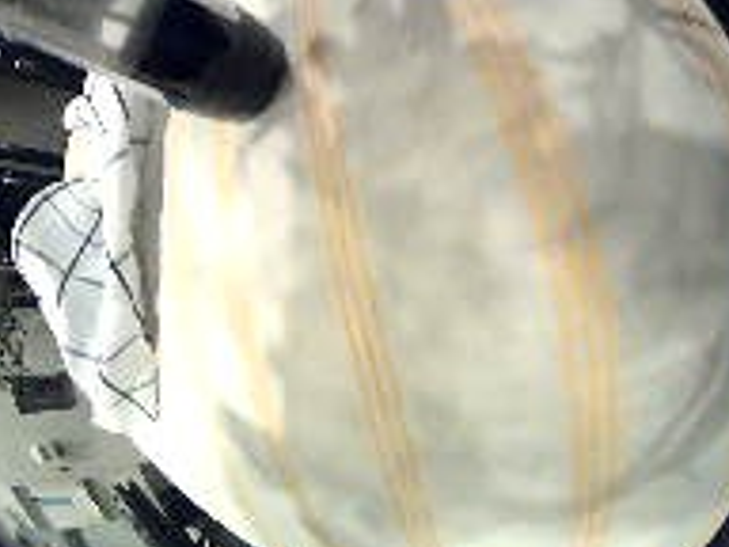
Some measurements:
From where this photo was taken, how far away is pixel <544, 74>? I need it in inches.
2.3 inches
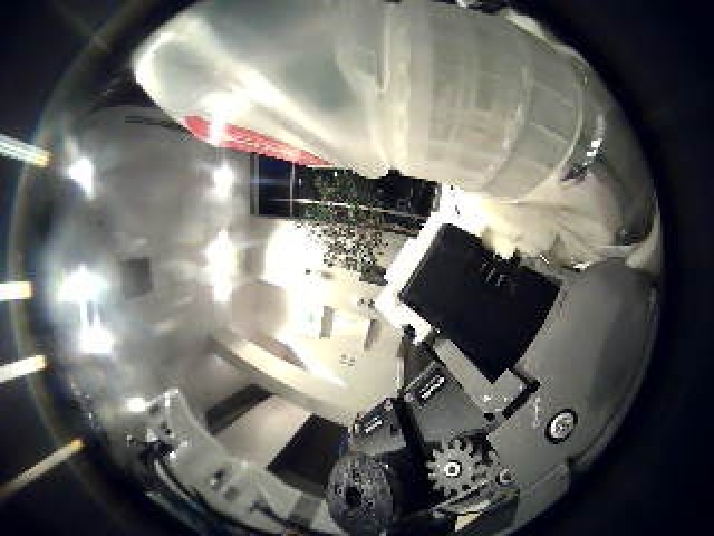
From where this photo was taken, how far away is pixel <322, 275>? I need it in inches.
130.7 inches
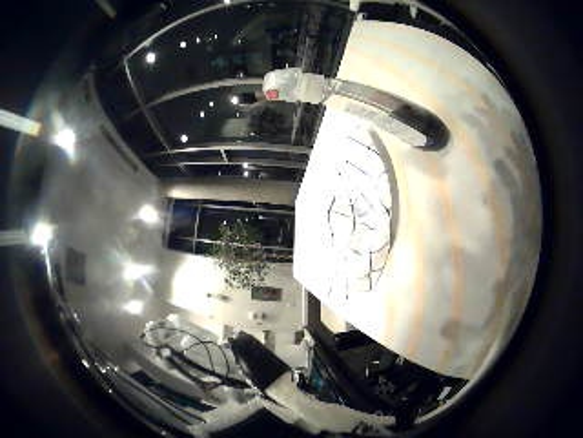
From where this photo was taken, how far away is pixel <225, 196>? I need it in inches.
116.3 inches
